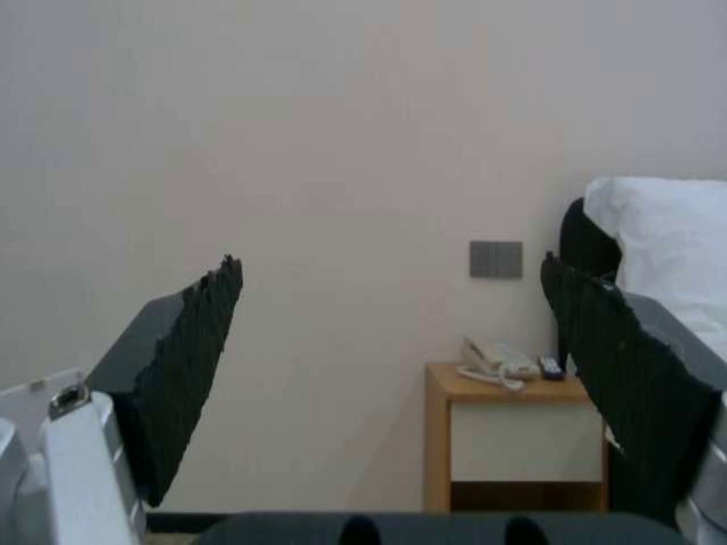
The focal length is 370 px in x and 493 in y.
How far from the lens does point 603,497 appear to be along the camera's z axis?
887 millimetres

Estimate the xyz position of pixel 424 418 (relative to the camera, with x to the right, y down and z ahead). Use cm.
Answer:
(19.5, 36.0, 121.0)

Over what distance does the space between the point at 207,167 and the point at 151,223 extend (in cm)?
23.2

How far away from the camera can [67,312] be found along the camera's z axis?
1198 mm

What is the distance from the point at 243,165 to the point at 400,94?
0.54 m

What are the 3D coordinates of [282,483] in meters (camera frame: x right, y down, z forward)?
(-0.272, 0.522, 1.210)

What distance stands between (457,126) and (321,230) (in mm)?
509

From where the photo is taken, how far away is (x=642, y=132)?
1198mm

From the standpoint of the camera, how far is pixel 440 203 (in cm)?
120.4

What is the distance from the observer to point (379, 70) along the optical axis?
119.1 cm

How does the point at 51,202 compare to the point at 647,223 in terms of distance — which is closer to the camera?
the point at 647,223

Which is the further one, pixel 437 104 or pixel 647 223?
pixel 437 104

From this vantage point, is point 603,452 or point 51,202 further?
point 51,202

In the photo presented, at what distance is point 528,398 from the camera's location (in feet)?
2.88

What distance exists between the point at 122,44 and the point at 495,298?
137.0 cm

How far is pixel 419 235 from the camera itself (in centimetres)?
120.6

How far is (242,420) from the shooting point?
1.21 meters

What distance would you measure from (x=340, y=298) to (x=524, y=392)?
585mm

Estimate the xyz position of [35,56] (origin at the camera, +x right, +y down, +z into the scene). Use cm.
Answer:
(-107.4, -52.7, 119.1)

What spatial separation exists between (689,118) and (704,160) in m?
0.11

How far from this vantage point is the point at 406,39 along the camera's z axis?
3.891 feet
